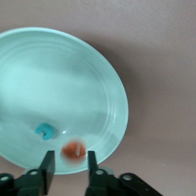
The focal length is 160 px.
the green plate at (38, 77) left/right of gripper: left
